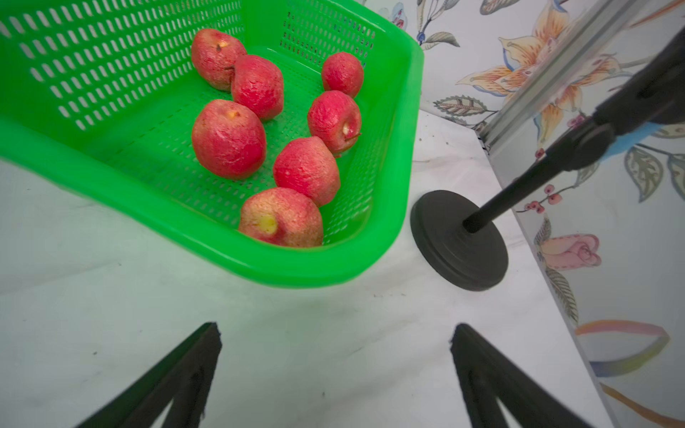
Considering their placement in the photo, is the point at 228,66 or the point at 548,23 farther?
the point at 548,23

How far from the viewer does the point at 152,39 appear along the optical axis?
0.221 meters

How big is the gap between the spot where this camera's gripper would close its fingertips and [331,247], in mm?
36

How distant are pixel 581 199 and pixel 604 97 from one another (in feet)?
0.483

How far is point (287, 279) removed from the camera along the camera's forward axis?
9.3cm

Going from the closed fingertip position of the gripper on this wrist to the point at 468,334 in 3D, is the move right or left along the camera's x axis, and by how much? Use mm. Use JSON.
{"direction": "right", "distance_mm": 47}

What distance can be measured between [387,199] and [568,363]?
0.260 m

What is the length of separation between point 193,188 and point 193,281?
7.5 centimetres

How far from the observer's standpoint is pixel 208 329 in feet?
0.311

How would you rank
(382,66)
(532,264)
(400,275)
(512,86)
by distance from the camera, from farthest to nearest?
1. (512,86)
2. (382,66)
3. (532,264)
4. (400,275)

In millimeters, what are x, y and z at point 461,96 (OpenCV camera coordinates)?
(232, -186, 439)

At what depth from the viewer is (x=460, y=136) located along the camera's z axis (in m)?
0.414

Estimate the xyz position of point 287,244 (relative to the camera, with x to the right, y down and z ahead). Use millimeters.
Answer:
(-30, 22, 151)

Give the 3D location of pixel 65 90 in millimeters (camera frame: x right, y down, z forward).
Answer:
(-195, -78, 173)

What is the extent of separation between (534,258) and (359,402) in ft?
0.936

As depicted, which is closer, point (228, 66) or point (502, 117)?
point (228, 66)

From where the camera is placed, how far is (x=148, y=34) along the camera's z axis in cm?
21.7

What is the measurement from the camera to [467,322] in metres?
0.221

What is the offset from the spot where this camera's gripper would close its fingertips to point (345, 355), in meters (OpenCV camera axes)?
(0.007, 0.051, 0.079)

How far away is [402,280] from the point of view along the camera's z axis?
0.225m

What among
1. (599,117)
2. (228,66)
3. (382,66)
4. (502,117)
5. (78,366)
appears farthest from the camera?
(502,117)

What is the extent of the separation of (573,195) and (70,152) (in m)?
0.535

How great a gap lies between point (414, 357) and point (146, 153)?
27.6cm

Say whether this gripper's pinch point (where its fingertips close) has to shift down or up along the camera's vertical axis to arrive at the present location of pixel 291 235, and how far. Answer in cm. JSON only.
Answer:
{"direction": "up", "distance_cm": 3.3}

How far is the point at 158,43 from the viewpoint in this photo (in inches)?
8.96

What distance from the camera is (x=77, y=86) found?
0.179 meters

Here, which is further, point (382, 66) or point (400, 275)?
point (382, 66)
